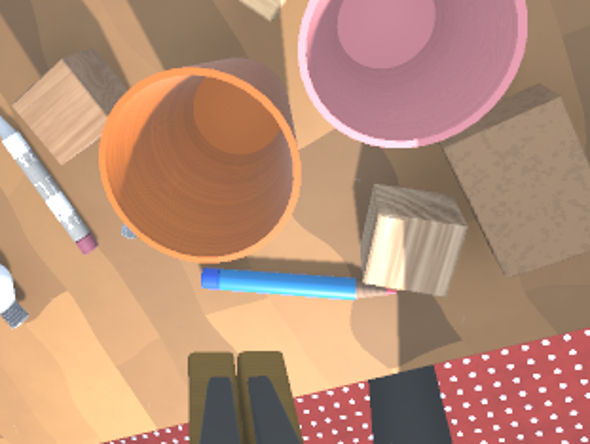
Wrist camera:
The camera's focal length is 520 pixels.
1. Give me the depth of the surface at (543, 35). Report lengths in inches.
approx. 11.5 inches
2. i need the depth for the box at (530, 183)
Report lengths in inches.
approx. 11.5 inches
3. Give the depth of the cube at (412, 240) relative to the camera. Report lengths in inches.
approx. 11.7 inches
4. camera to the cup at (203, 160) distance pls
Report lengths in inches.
approx. 12.0 inches
